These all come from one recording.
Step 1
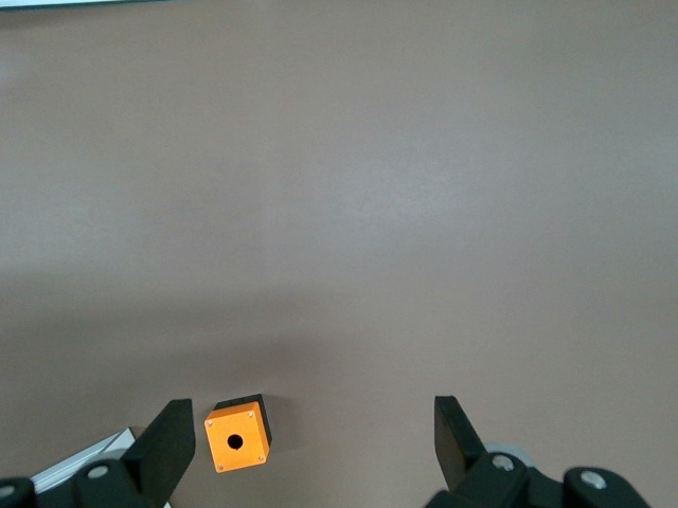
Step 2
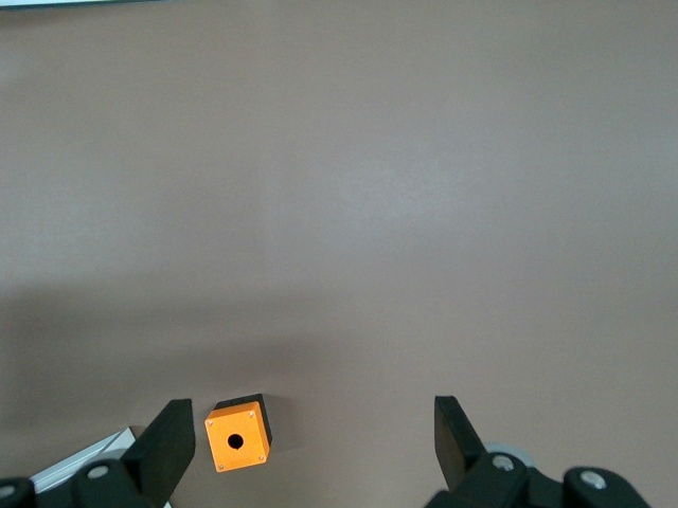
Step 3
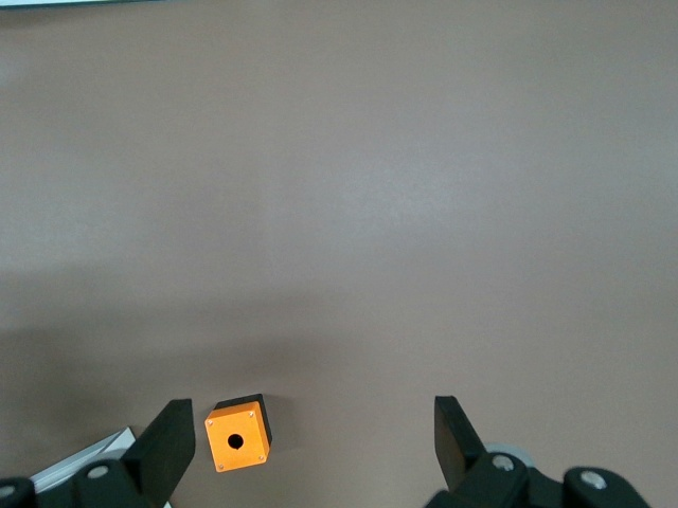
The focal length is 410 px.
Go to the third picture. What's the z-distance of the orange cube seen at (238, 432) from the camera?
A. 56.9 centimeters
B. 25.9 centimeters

A. 56.9 centimeters

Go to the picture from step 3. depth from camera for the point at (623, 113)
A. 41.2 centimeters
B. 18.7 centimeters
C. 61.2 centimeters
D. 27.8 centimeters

C. 61.2 centimeters

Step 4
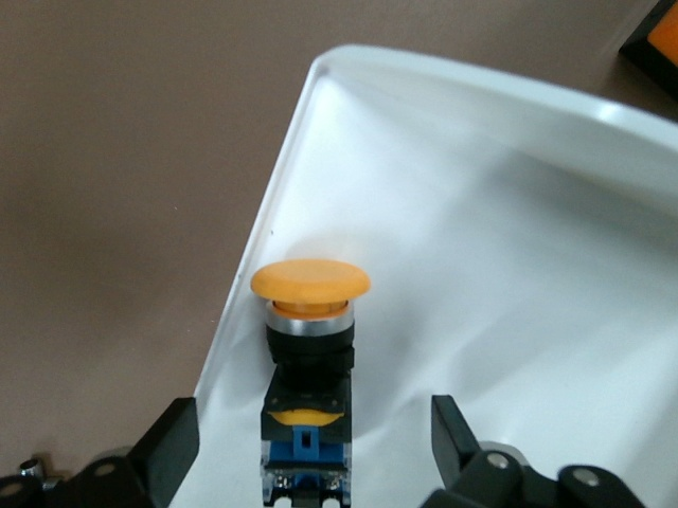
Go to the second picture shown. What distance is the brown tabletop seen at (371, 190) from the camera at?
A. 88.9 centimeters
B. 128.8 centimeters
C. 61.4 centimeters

C. 61.4 centimeters

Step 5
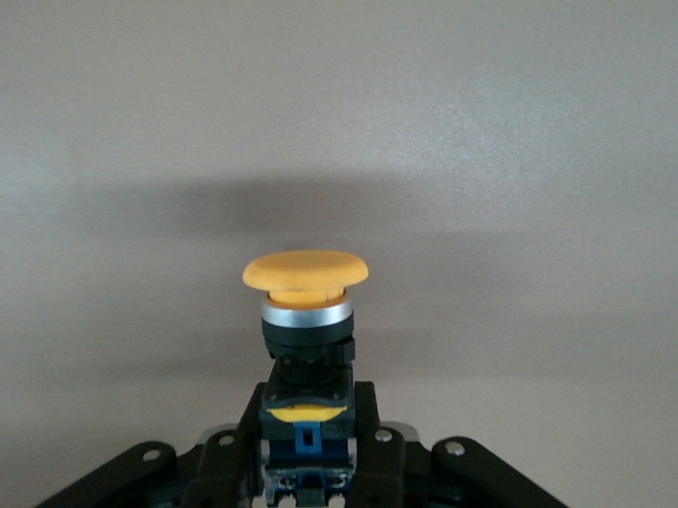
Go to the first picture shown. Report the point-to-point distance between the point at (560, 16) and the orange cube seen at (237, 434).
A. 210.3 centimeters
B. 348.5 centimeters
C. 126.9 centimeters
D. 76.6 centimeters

D. 76.6 centimeters

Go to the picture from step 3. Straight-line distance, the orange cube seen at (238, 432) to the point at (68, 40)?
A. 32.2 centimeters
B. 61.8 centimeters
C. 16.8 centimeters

B. 61.8 centimeters

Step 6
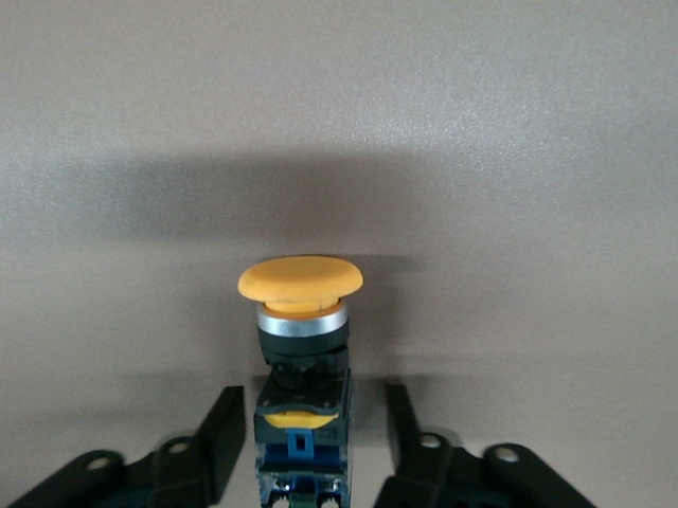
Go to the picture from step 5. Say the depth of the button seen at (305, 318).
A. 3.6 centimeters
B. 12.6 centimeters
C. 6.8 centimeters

B. 12.6 centimeters

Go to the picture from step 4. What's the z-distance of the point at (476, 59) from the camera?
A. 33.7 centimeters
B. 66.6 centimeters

A. 33.7 centimeters

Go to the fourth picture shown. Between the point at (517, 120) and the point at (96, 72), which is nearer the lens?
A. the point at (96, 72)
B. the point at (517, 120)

B. the point at (517, 120)

